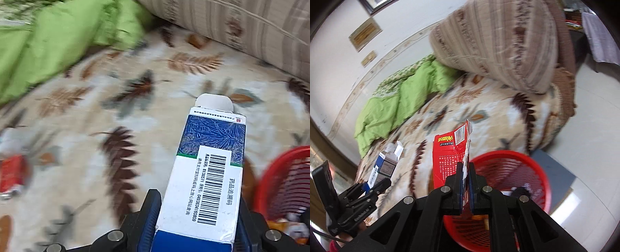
**Find the depth of the leaf-patterned blanket at (x=74, y=124). Give it in inches.**
around 16.0 inches

**How far is the blue-and-white carton at (x=206, y=186) from me, looking through this camera in inches?**
around 3.6 inches

**Is the distance from the camera to the spot at (x=34, y=51) smaller than the distance from the camera to the spot at (x=67, y=140)? (Y/N)**
N

**Would you say the spot at (x=51, y=40) is behind the spot at (x=249, y=107), depth-wise, from the camera's view? (Y/N)**
Y

